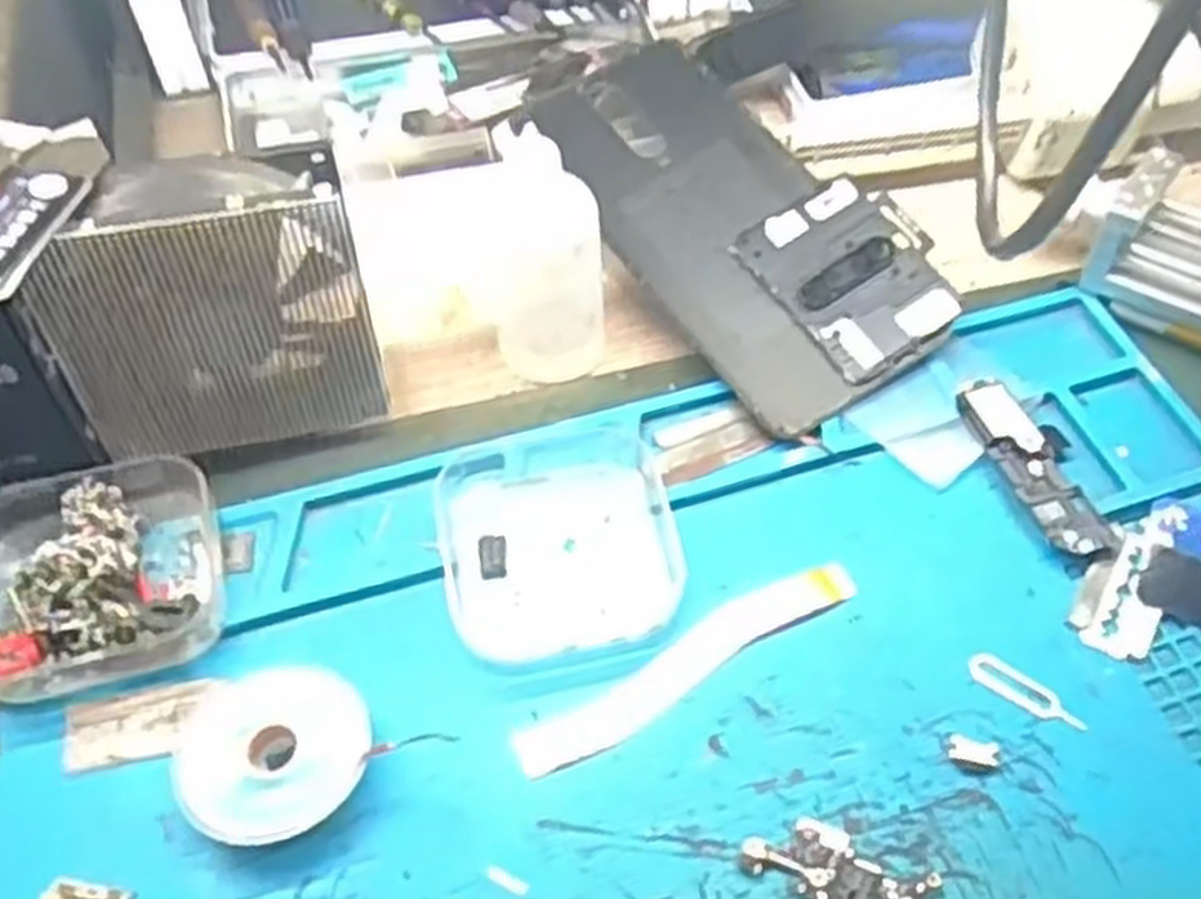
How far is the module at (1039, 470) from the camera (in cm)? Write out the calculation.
Edge pixels: (975, 381), (1094, 560)
Physical size ≈ 6.5 cm
Apparent size = sqrt((1094 - 975)^2 + (560 - 381)^2) = 215 px
Focal length ≈ 1130 px
Distance = focal length * physical size / apparent size = 1130 * 6.5 / 215 = 34.2 cm
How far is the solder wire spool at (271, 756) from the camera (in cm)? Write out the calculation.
Edge pixels: (171, 755), (370, 755)
Physical size ≈ 4.9 cm
Apparent size = 370 - 171 = 199 px
Distance = focal length * physical size / apparent size = 1130 * 4.9 / 199 = 27.8 cm
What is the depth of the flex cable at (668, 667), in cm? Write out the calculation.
Edge pixels: (521, 767), (843, 569)
Physical size ≈ 10.1 cm
Apparent size = sqrt((843 - 521)^2 + (767 - 569)^2) = 378 px
Distance = focal length * physical size / apparent size = 1130 * 10.1 / 378 = 30.2 cm
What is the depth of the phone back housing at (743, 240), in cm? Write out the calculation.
Edge pixels: (612, 60), (891, 382)
Physical size ≈ 14.4 cm
Apparent size = sqrt((891 - 612)^2 + (382 - 60)^2) = 426 px
Distance = focal length * physical size / apparent size = 1130 * 14.4 / 426 = 38.2 cm
